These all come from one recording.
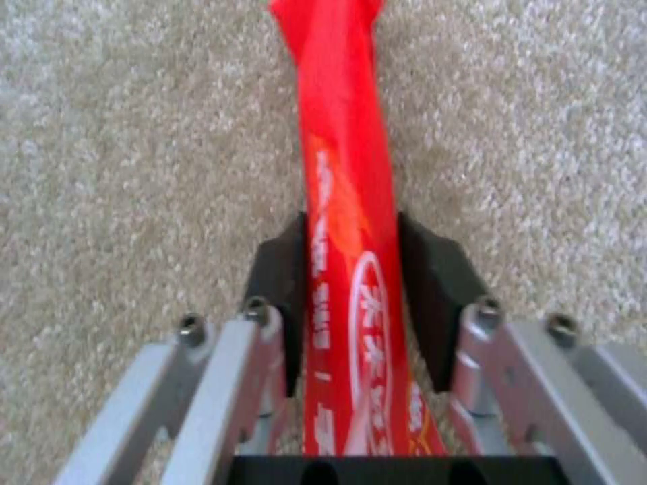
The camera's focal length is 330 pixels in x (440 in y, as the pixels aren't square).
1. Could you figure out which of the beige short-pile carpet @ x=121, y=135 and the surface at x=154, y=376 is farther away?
the beige short-pile carpet @ x=121, y=135
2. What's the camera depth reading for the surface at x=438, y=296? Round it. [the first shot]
9 centimetres
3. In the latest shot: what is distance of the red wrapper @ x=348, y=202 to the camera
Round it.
11 centimetres
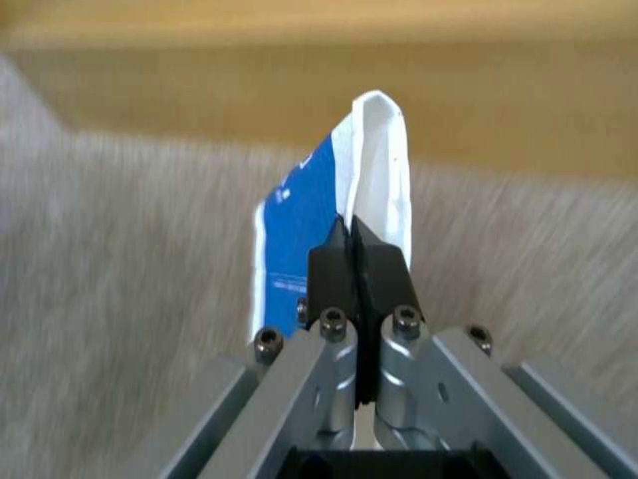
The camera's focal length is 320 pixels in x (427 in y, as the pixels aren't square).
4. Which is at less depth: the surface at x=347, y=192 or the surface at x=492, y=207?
the surface at x=347, y=192
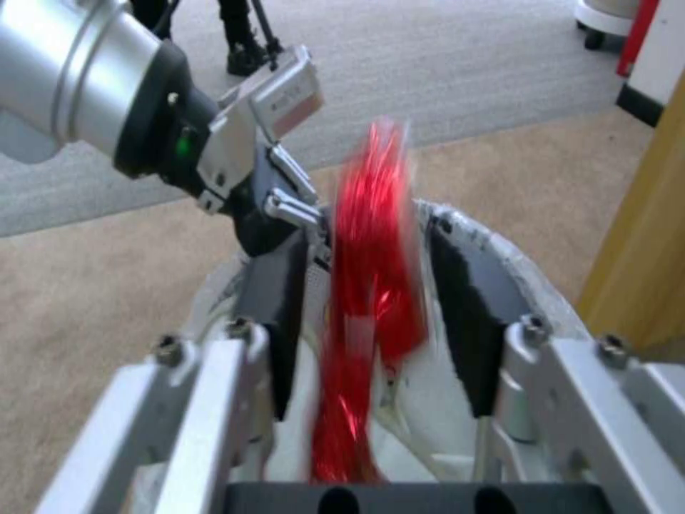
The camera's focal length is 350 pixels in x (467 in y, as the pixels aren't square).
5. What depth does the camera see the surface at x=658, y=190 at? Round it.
37 centimetres
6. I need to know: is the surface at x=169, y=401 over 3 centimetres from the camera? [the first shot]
yep
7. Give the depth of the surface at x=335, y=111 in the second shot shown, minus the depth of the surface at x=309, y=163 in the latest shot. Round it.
-76 centimetres
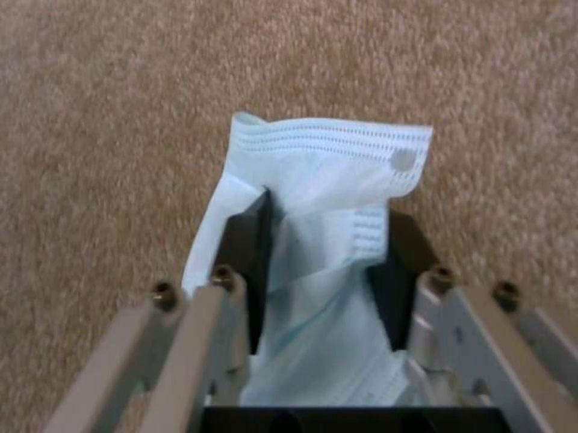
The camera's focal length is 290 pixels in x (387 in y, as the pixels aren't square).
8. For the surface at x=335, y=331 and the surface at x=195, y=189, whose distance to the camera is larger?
the surface at x=195, y=189
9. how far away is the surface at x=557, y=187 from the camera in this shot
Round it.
13 centimetres
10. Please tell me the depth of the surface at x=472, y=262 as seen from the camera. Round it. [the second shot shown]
23 centimetres
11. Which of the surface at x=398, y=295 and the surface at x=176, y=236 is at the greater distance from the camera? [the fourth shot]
the surface at x=176, y=236
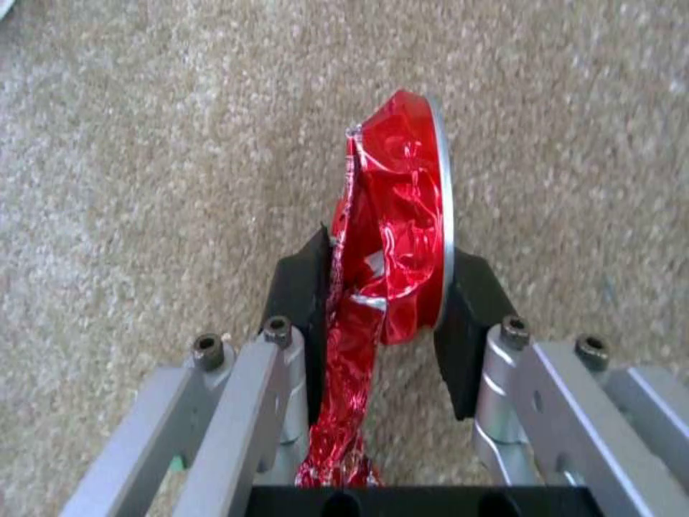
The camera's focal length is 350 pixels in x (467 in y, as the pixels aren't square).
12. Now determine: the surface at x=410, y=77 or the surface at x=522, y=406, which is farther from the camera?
the surface at x=410, y=77
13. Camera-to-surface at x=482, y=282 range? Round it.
10 centimetres
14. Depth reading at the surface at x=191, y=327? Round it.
16 centimetres
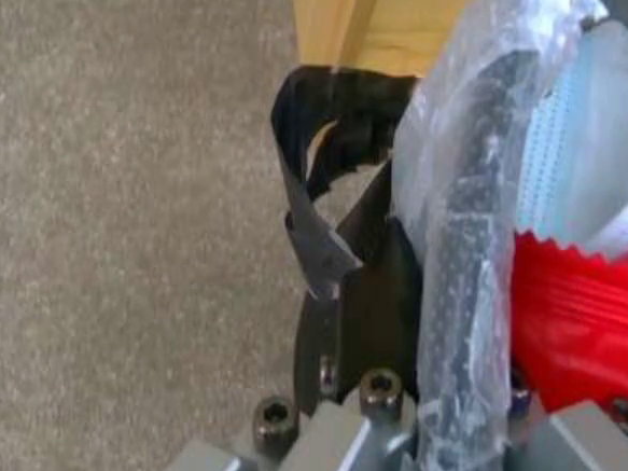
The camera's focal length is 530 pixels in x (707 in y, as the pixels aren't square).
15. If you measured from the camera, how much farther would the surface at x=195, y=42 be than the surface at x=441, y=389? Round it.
39 centimetres
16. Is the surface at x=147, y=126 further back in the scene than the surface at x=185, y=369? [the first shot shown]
yep
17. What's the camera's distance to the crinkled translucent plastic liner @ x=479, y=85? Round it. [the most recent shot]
11 centimetres
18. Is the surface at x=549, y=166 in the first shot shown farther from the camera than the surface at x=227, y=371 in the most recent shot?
nope
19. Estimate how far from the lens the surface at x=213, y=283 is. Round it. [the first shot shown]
15 centimetres
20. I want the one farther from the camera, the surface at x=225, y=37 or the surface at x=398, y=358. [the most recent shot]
the surface at x=225, y=37
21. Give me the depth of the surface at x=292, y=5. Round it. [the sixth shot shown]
51 centimetres
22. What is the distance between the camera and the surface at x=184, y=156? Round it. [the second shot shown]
33 centimetres
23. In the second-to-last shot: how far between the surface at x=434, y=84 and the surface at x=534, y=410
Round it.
11 centimetres
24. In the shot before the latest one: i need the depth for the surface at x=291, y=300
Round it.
9 centimetres
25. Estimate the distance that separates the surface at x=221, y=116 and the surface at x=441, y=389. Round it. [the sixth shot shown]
40 centimetres
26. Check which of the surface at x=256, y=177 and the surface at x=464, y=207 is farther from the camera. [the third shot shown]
the surface at x=464, y=207
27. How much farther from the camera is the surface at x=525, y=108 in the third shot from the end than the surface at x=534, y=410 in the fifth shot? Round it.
6 centimetres
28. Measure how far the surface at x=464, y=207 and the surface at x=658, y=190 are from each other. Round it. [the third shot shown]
47 centimetres
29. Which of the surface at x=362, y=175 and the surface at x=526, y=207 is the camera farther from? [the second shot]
the surface at x=526, y=207
